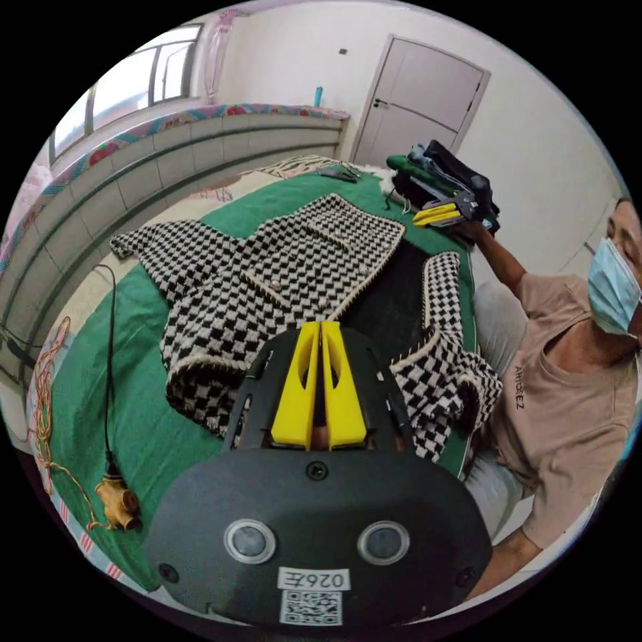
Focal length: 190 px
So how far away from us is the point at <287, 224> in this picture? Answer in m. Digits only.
0.385
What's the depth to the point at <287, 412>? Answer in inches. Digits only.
2.8
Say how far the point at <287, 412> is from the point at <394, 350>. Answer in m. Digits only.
0.270
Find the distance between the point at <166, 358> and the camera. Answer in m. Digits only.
0.178
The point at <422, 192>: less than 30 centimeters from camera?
No.
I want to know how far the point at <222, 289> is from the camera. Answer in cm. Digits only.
26.3
